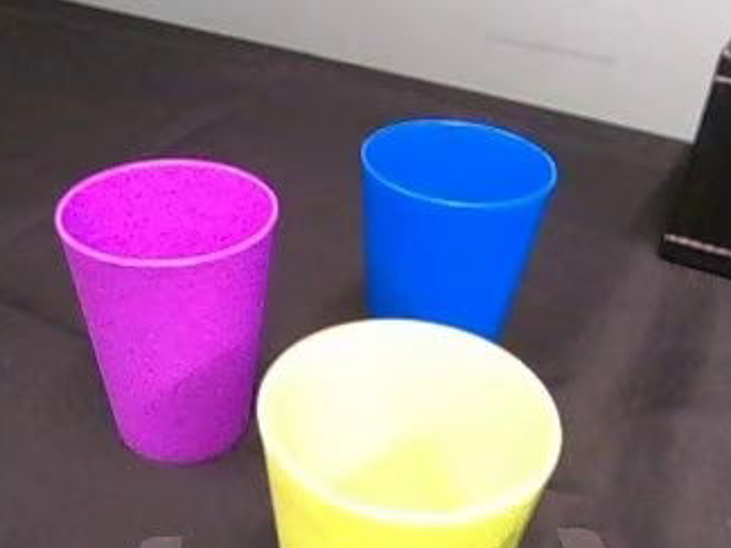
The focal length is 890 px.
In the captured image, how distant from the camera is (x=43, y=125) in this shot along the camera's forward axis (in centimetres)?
50.1

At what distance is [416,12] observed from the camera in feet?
2.832

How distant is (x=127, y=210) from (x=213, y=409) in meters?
0.069

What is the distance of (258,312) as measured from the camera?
0.266m

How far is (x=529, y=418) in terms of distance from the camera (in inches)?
7.57

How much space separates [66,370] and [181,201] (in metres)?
0.082

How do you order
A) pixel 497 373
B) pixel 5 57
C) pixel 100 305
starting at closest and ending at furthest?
pixel 497 373, pixel 100 305, pixel 5 57

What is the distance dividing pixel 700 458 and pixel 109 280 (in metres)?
0.202

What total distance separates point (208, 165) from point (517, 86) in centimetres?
61.0

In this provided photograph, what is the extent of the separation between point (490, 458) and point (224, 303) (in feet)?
0.282

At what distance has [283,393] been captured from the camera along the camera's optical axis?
7.51 inches

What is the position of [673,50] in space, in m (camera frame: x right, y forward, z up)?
(0.254, 0.765, 0.183)

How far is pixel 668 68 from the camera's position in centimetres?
77.3

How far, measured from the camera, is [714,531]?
273 mm

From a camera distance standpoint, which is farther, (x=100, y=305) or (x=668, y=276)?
(x=668, y=276)

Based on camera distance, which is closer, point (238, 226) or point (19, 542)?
point (19, 542)

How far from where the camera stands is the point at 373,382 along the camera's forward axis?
0.705 ft

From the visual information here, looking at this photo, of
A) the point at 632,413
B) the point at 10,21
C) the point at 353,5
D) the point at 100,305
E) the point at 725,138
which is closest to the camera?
the point at 100,305

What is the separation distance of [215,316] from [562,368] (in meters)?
0.151

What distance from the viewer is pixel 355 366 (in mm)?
211

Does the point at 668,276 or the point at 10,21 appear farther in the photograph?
the point at 10,21

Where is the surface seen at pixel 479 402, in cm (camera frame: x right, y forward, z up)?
(2.6, 20.8, -3.0)

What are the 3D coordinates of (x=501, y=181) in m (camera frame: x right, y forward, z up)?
(0.048, 0.321, 0.032)
